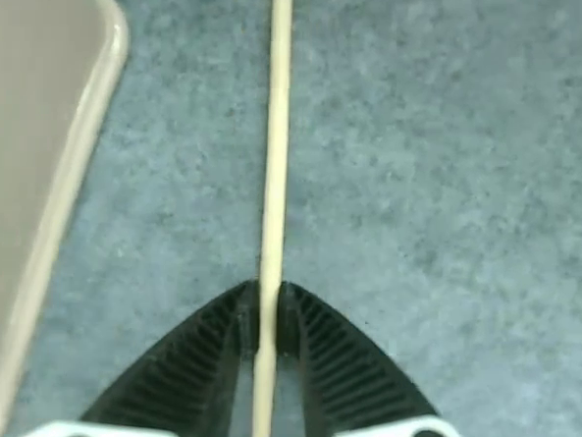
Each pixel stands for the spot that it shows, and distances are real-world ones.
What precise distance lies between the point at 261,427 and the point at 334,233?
0.202 feet

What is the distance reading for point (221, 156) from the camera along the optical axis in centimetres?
14.7

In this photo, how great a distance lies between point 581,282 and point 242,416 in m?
0.108

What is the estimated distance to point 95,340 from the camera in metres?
0.146

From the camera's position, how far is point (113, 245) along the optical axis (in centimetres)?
14.7

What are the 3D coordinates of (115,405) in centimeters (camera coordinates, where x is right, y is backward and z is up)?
(-3.3, -8.4, -3.5)

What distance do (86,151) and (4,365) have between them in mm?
73

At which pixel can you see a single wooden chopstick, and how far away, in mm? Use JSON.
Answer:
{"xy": [279, 126], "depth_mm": 140}

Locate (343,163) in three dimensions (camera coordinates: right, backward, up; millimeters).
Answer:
(17, -140, 17)

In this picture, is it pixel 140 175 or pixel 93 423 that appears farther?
pixel 140 175

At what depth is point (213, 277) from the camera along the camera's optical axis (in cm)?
14.4

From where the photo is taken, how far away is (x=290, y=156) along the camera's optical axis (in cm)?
14.2

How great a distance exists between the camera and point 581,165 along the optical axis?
13.3 centimetres

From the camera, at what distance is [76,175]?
14.9 centimetres

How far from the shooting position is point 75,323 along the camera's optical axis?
146 mm

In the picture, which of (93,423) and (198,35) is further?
(198,35)

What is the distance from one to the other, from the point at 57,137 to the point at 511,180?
0.146 metres
